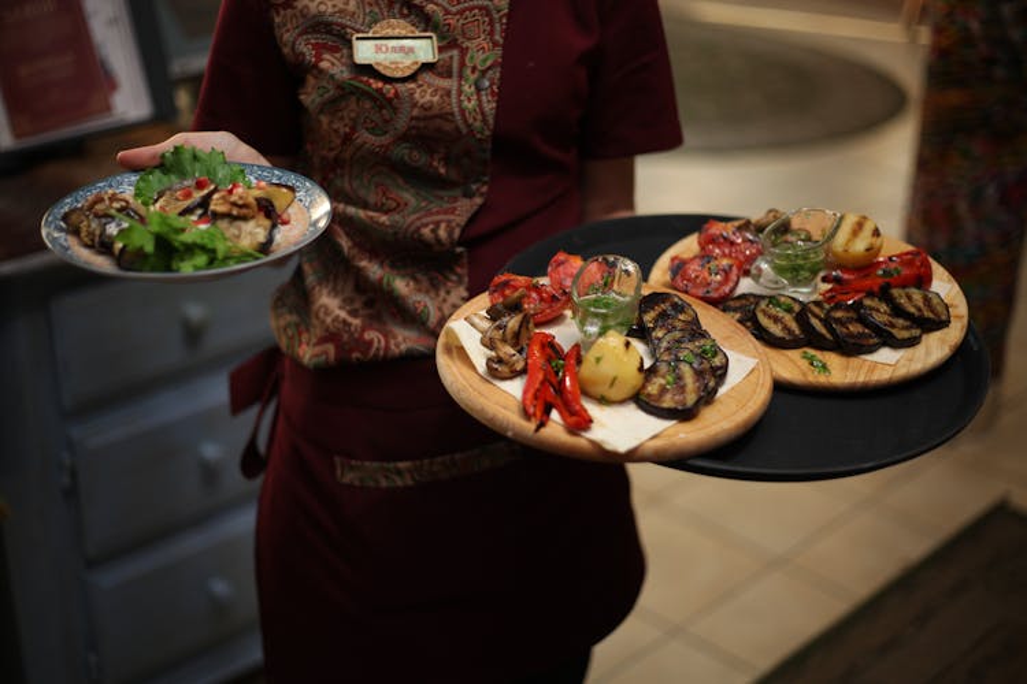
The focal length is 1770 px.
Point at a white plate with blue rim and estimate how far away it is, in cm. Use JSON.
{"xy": [282, 246], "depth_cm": 131.8}
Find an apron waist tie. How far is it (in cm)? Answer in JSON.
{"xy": [255, 393], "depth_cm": 185.9}
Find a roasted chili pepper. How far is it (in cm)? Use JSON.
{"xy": [879, 277], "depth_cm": 159.4}
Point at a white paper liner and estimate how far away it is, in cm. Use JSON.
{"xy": [603, 415], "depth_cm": 139.3}
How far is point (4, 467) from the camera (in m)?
2.13
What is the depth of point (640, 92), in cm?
167.5
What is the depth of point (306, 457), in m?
1.76
